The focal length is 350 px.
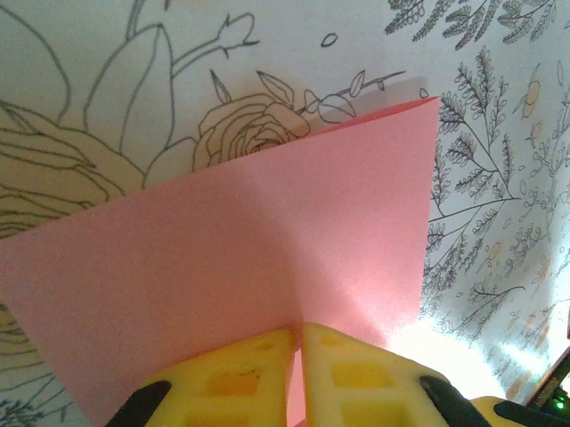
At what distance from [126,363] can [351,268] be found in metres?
0.06

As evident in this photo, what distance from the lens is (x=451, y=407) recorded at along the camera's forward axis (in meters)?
0.05

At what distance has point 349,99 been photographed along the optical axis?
0.08 metres

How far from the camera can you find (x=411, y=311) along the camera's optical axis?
0.12 metres

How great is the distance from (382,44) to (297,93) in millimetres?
26

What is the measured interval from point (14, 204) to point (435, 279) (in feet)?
0.43

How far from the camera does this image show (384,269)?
103 mm

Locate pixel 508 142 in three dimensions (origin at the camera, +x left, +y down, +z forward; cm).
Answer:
(-8.4, -2.7, 13.1)

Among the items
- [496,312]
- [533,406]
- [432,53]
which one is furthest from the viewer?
[533,406]

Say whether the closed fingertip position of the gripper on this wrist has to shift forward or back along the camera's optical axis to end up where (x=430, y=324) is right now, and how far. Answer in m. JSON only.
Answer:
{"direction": "forward", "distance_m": 0.051}

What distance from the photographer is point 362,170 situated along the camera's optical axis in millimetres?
83

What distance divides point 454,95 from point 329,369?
0.08 metres

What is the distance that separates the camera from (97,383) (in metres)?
0.06

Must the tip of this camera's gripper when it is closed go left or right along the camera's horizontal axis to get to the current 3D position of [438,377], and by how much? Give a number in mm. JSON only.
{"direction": "right", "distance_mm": 26}

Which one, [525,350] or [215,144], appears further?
[525,350]

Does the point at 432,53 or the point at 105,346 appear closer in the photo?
the point at 105,346

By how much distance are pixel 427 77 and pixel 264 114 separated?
0.167 feet

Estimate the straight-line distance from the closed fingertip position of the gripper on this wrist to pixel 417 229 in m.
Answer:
0.05

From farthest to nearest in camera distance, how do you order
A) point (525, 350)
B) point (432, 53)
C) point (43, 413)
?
point (525, 350) > point (432, 53) > point (43, 413)

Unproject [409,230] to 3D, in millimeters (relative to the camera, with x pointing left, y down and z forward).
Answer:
(-36, 5, 104)

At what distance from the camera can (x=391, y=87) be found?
84 mm

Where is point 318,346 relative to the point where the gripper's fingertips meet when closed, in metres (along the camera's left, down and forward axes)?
(-0.005, -0.005, -0.017)

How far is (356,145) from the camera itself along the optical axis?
8.0 cm

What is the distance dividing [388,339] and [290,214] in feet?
0.24

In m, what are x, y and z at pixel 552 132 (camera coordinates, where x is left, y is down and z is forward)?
(-0.118, -0.037, 0.154)

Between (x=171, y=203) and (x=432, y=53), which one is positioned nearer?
(x=171, y=203)

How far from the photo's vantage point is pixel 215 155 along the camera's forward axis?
0.06 meters
